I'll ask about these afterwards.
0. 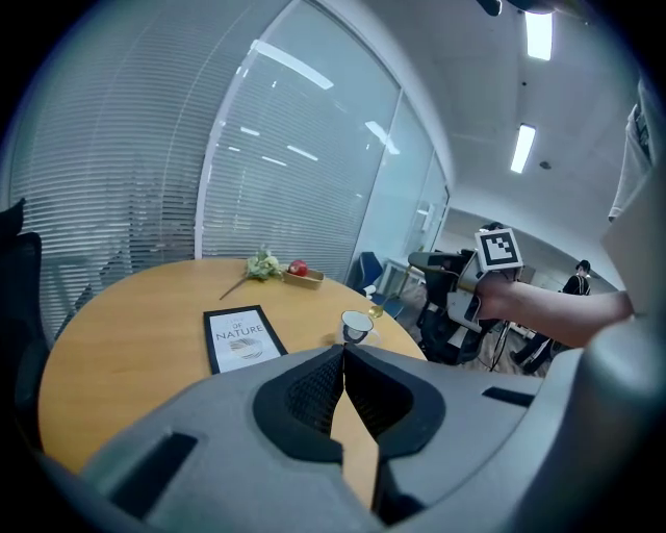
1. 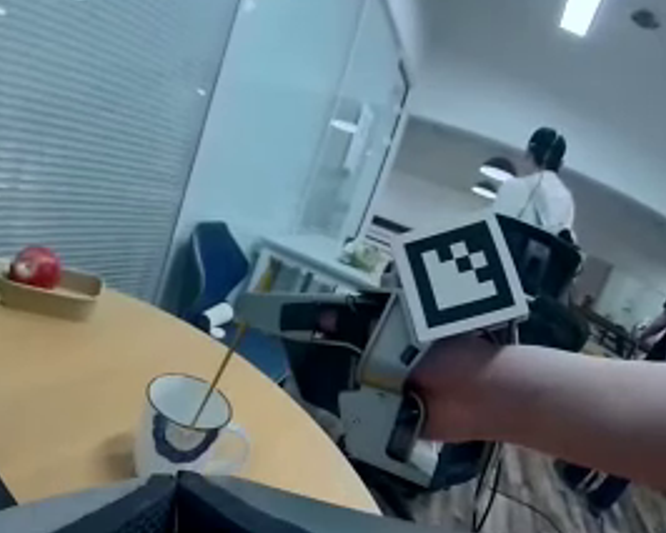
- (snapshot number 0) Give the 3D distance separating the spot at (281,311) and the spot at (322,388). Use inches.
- 16.0 inches
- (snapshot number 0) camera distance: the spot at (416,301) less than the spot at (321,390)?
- No
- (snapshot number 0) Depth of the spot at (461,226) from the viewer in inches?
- 126.7 inches
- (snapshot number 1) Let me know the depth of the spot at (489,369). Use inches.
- 9.4 inches
